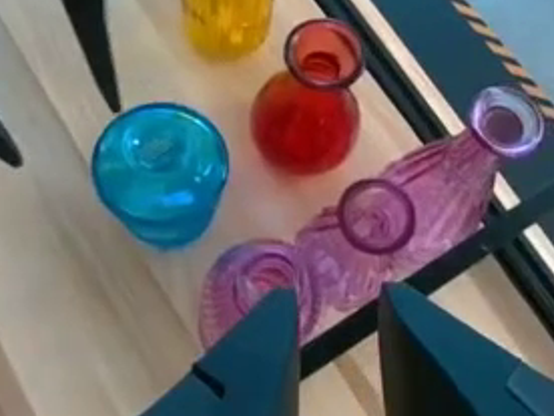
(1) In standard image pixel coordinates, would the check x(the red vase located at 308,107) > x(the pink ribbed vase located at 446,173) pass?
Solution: No.
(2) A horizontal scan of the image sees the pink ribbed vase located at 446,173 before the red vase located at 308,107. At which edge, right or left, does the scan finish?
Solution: Left.
